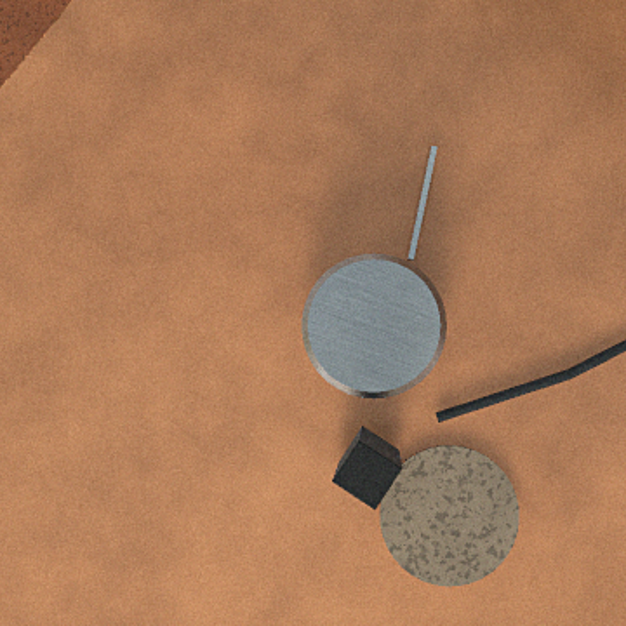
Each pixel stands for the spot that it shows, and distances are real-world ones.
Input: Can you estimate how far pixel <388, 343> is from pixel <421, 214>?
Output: 8.7 centimetres.
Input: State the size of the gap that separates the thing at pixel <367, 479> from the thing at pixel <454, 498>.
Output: 0.5 centimetres.
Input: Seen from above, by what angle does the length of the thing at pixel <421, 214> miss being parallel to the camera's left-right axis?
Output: 78°.
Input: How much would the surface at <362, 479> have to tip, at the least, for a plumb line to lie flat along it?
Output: 90°.
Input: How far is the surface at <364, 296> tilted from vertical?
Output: 90°.
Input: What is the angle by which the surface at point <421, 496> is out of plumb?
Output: 90°.
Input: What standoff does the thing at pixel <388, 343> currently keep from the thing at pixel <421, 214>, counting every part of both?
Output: 0.4 centimetres.
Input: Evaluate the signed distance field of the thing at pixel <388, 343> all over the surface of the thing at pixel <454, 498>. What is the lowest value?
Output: 3.9 centimetres.
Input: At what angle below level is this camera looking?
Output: 85°.
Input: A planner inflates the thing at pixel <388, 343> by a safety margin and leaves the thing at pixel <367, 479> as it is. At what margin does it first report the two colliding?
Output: 1.9 centimetres.
